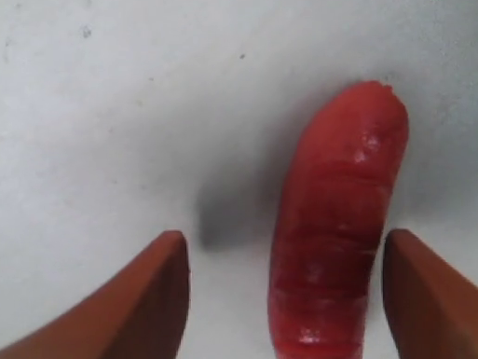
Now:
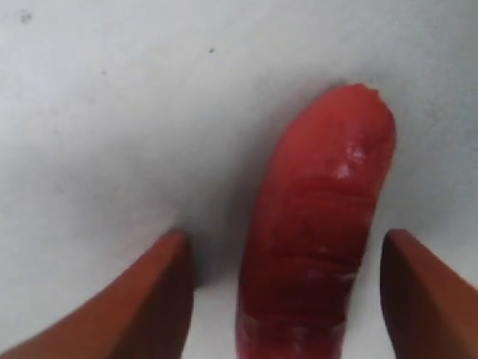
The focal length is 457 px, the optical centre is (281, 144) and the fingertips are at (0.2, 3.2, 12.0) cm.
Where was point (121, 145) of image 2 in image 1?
[164, 141]
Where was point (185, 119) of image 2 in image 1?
[219, 116]
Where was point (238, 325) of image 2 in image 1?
[269, 300]
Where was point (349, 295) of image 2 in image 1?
[370, 271]
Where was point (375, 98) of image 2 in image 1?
[389, 93]
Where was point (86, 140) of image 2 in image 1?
[134, 137]
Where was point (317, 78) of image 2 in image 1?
[336, 76]
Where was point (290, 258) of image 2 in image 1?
[315, 234]
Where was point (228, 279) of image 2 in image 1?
[261, 255]
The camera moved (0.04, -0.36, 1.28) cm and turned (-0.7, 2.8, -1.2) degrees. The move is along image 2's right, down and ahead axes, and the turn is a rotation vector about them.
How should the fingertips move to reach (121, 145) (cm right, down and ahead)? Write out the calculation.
Match in image 1: (164, 141)
Lens distortion: small
Corrected for the turn = (164, 141) rotated by (0.7, -2.8, 1.2) degrees = (140, 133)
Shift in x = 140 - 121 = 19 px
Pixels from centre = 140 - 281 = -141 px
Depth = (focal length · move right - pixels from centre · move ahead) / shift = (457 · 0.04 - (-141) · 1.28) / 19 = (18.28 - (-180.48)) / 19 = 198.76 / 19 = 10.5 cm
Right of the camera = (x - centre x) · depth / focal length = (121 - 281) · 10.5 / 457 = -3.7 cm
Down from the camera = (y - centre y) · depth / focal length = (145 - 144) · 10.5 / 457 = 0.0 cm
From the fingertips = (right, down, depth) - fingertips = (-3.7, 0.0, 10.5) - (0.2, 3.2, 12.0) = (-3.9, -3.2, -1.5) cm
Is that point where the fingertips would close? no
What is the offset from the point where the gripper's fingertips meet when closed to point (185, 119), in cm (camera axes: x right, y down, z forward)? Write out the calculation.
Match in image 1: (219, 116)
Lens distortion: small
Corrected for the turn = (219, 116) rotated by (0.7, -2.8, 1.2) degrees = (197, 109)
Shift in x = 197 - 185 = 12 px
Pixels from centre = 197 - 281 = -84 px
Depth = (focal length · move right - pixels from centre · move ahead) / shift = (457 · 0.04 - (-84) · 1.28) / 12 = (18.28 - (-107.52)) / 12 = 125.8 / 12 = 10.5 cm
Right of the camera = (x - centre x) · depth / focal length = (185 - 281) · 10.5 / 457 = -2.2 cm
Down from the camera = (y - centre y) · depth / focal length = (119 - 144) · 10.5 / 457 = -0.6 cm
From the fingertips = (right, down, depth) - fingertips = (-2.2, -0.6, 10.5) - (0.2, 3.2, 12.0) = (-2.4, -3.8, -1.5) cm
Is that point where the fingertips would close? no
